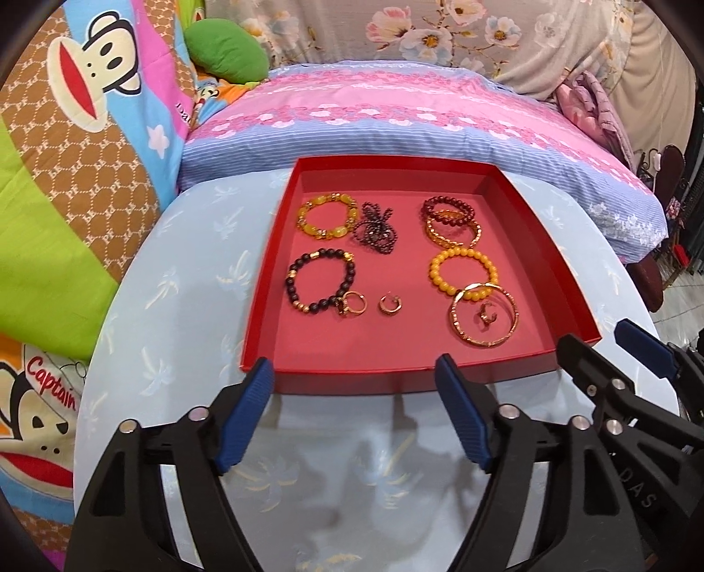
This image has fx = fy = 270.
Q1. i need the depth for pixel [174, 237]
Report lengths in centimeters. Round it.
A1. 28 centimeters

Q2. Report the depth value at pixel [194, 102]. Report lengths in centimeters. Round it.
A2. 43 centimeters

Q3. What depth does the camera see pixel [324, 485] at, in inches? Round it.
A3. 5 inches

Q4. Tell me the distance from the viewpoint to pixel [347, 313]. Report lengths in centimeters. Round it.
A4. 21 centimeters

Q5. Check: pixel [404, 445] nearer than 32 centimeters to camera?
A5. Yes

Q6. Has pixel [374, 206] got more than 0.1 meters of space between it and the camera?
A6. Yes

